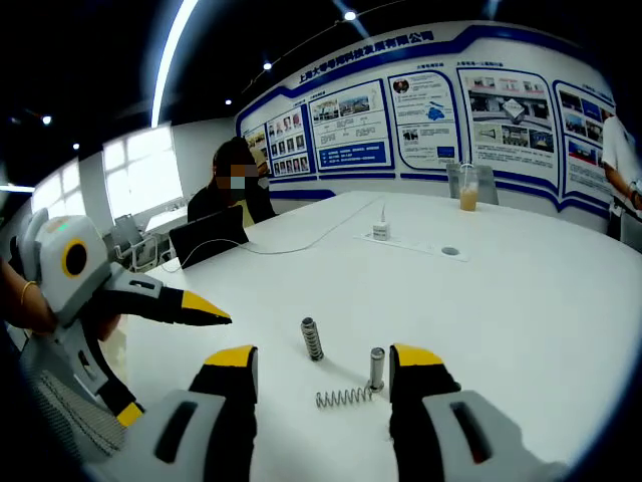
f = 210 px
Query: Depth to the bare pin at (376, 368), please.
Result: Approx. 15.0 centimeters
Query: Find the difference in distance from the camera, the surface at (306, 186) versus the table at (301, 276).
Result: Approx. 285.4 centimeters
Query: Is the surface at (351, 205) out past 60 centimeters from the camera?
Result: Yes
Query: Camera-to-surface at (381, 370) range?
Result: Approx. 15.4 centimeters
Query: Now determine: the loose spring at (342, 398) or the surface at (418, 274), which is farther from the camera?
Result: The surface at (418, 274)
